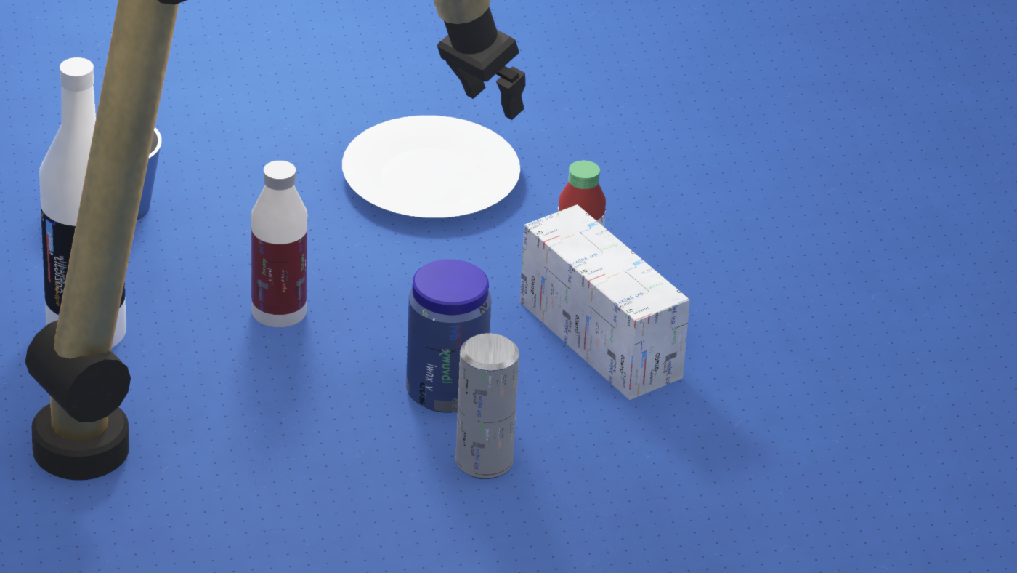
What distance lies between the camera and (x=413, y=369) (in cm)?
331.7

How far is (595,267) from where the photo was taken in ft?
11.046

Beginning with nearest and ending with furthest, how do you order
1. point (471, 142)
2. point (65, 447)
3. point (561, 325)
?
1. point (65, 447)
2. point (561, 325)
3. point (471, 142)

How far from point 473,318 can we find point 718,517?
0.289 meters

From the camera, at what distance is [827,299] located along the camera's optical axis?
3502 millimetres

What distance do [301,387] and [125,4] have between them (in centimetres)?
49.5

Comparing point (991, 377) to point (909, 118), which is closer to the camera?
point (991, 377)

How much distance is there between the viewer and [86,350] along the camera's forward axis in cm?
316.9

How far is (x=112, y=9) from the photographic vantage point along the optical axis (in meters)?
3.869

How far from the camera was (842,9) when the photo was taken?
3.932 metres

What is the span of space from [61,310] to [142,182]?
150 mm

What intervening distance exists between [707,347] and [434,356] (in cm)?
29.6

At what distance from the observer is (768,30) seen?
12.761ft

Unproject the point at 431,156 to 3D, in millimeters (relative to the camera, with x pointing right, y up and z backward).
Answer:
(-80, 133, -3663)

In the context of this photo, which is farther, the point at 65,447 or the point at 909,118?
the point at 909,118

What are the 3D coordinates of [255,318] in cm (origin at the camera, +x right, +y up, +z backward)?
(-24.5, -3.1, -343.7)

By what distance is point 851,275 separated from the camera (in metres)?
3.534
